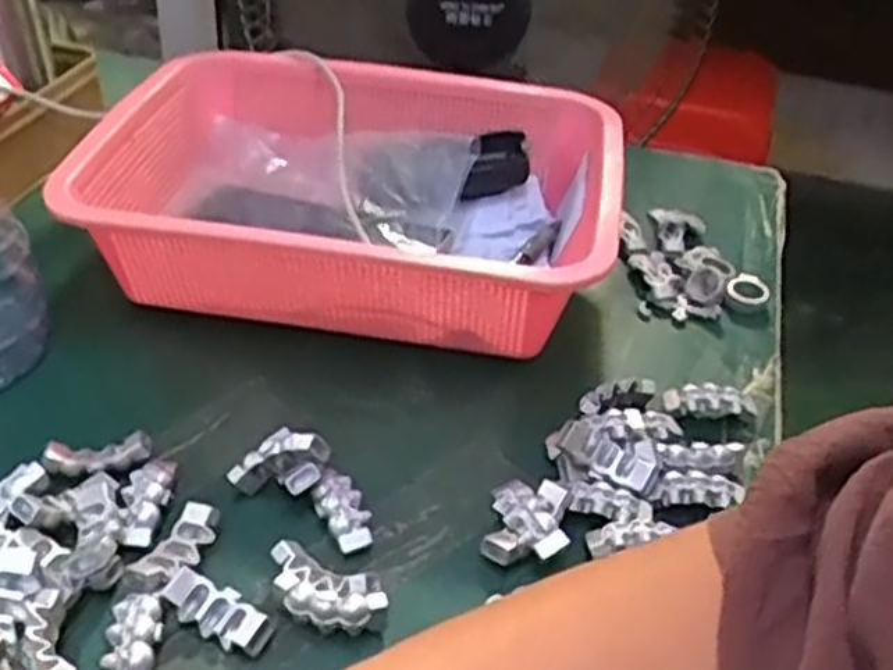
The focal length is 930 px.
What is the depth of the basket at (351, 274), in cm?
56.3
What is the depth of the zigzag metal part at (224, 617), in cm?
37.8
